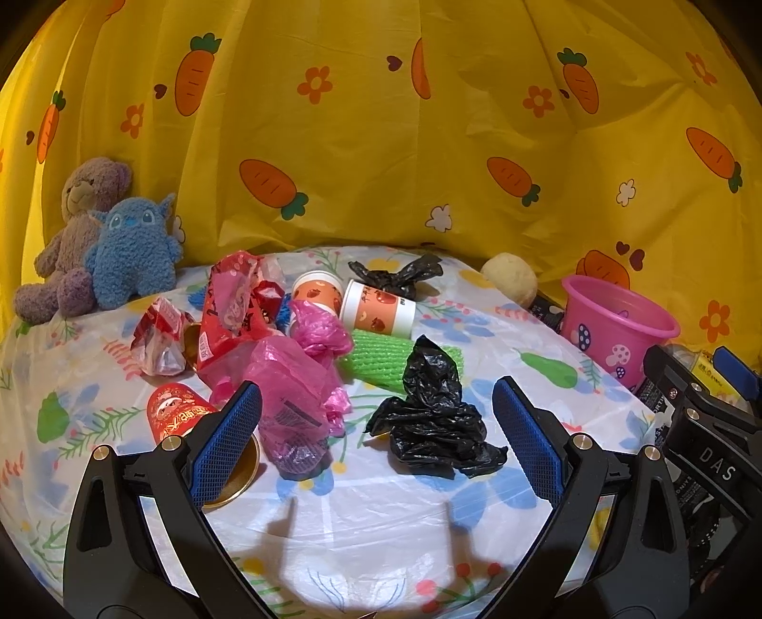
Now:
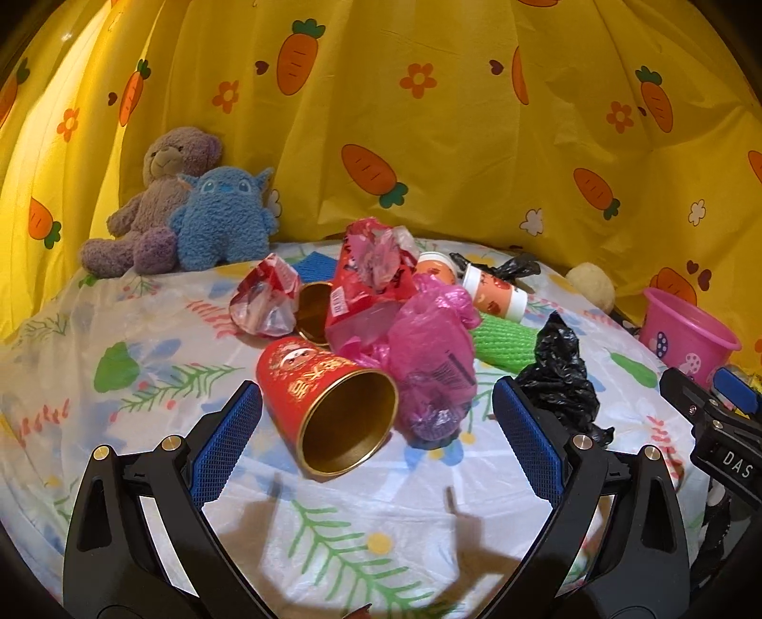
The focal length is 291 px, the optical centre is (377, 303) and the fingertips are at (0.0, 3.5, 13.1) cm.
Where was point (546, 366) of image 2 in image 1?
[413, 394]
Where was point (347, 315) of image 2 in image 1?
[213, 359]
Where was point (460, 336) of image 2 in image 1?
[294, 383]
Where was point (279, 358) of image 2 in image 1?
[156, 407]
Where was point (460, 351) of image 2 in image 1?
[297, 397]
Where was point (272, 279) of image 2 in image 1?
[158, 323]
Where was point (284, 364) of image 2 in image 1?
[158, 413]
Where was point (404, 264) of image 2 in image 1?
[253, 306]
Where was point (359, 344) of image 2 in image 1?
[229, 384]
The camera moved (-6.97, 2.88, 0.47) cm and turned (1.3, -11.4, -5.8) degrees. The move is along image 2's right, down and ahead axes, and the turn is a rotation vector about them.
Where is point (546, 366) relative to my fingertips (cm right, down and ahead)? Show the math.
Same point in image 1: (413, 394)
Lens distortion: too large to triangulate
Estimated depth ≈ 19.4 cm
Right of the camera ≈ 13.1 cm
Down from the camera ≈ 4.8 cm
From the fingertips = (right, down, depth) - fingertips = (13.1, 4.8, 19.4) - (0.0, 3.5, 13.1) = (13.1, 1.3, 6.3) cm
Between the fingers? no
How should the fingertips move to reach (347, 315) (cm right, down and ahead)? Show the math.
Same point in image 1: (213, 359)
Lens distortion: too large to triangulate
Estimated depth ≈ 21.8 cm
Right of the camera = (x - centre x) * depth / focal length = (347 - 377) * 21.8 / 291 = -2.2 cm
Down from the camera = (y - centre y) * depth / focal length = (315 - 303) * 21.8 / 291 = 0.9 cm
From the fingertips = (right, down, depth) - fingertips = (-2.2, 0.9, 21.8) - (0.0, 3.5, 13.1) = (-2.2, -2.6, 8.7) cm
Between the fingers? no
